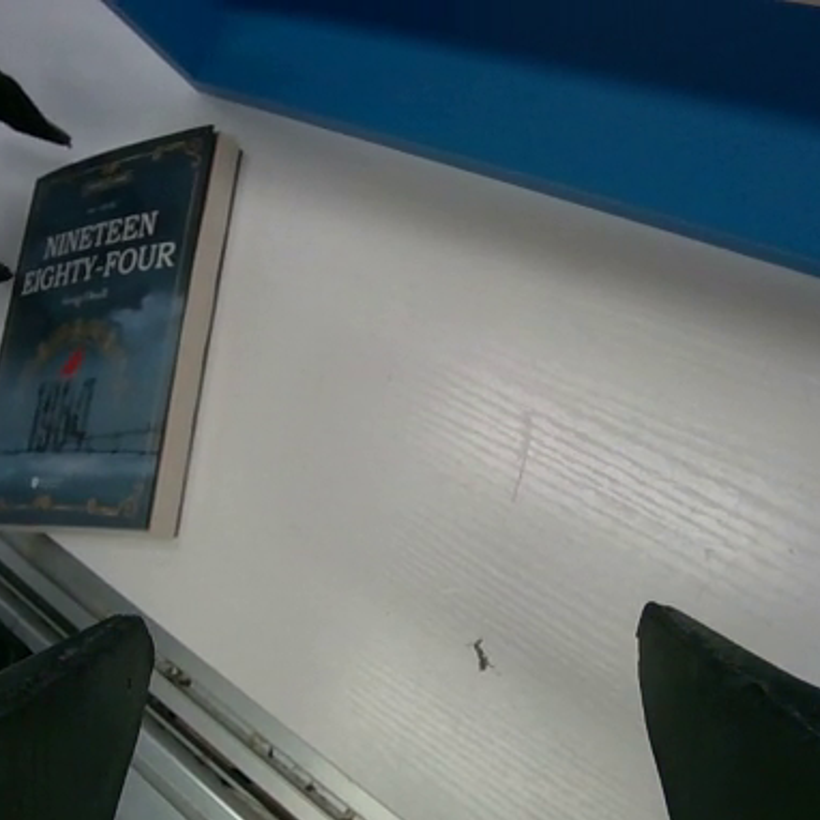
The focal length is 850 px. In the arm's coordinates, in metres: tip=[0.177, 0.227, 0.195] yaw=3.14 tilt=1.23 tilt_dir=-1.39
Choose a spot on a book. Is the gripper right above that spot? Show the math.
Book: at (84, 449)
Where the gripper would land: (635, 708)
Error right in the picture ≈ -0.252 m
Error up in the picture ≈ 0.137 m
Picture right, in the arm's axes = (cos(yaw), sin(yaw)) = (cos(3.14), sin(3.14)) = (-1.000, 0.002)
Picture up, in the arm's axes = (-sin(yaw), cos(yaw)) = (-0.002, -1.000)
Move = error right × picture right + error up × picture up = -0.252 × (-1.000, 0.002) + 0.137 × (-0.002, -1.000) = (0.252, -0.138) m
New position = tip + move = (0.177, 0.227) + (0.252, -0.138) = (0.429, 0.089) m
Length of the move = √(0.252² + (-0.138)²) = 0.287 m
Lined up (within 0.02 m)? 0.287 ≥ 0.02, so no
